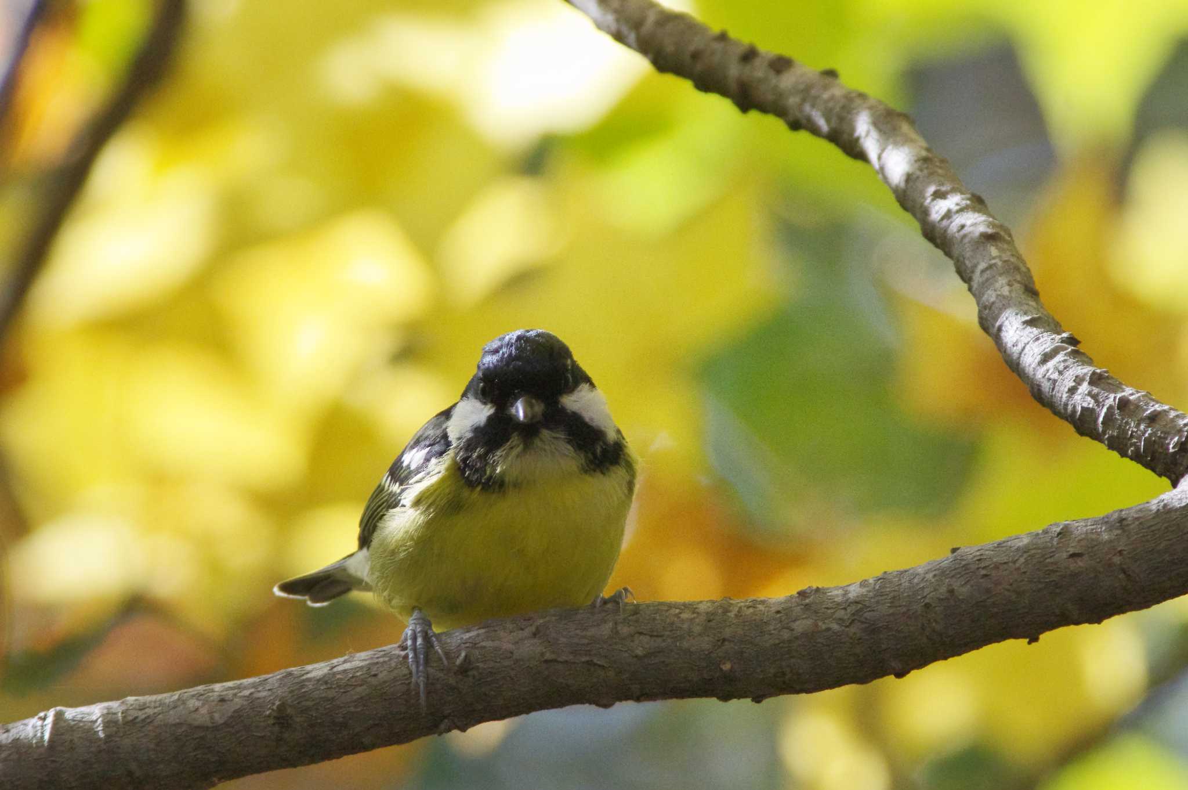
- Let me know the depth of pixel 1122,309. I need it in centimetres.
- around 37.2 cm
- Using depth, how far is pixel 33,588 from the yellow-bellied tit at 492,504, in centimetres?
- around 10.9 cm
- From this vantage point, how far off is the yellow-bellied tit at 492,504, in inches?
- around 13.1 in
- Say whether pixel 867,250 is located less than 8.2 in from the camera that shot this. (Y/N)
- N
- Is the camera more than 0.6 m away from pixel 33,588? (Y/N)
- N
